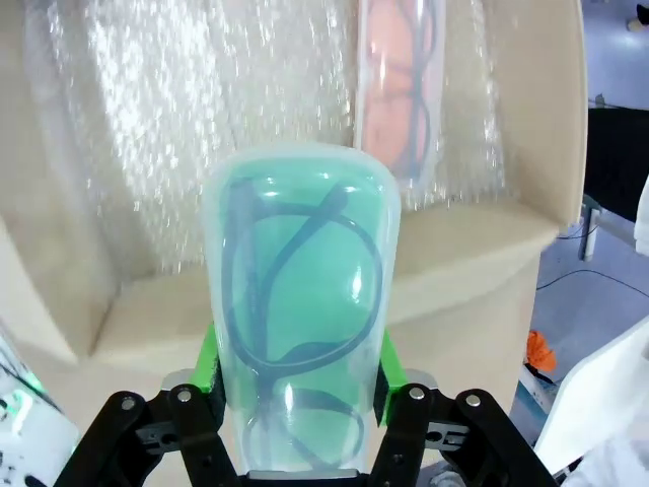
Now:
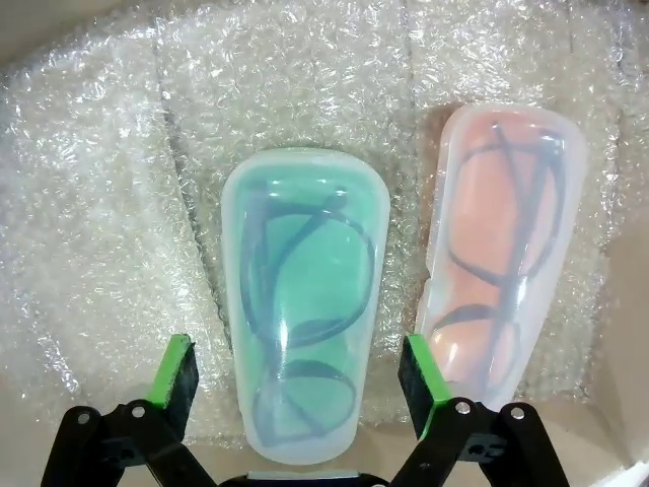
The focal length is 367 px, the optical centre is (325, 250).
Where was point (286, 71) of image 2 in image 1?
out of view
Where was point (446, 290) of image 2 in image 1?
[374, 78]
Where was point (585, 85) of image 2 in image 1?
out of view
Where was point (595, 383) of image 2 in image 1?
[514, 176]
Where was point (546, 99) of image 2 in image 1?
out of view
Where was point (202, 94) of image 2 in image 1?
out of view
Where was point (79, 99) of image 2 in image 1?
out of view
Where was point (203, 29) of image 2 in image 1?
out of view
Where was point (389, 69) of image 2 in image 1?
out of view
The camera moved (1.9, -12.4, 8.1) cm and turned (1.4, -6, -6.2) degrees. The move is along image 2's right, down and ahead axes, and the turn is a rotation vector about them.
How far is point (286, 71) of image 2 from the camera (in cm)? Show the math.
Match in image 1: out of view, so can't triangulate
Depth ≈ 12.5 cm
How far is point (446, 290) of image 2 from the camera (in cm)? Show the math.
Match in image 1: (374, 78)
Lens distortion: too large to triangulate
Depth ≈ 14.9 cm
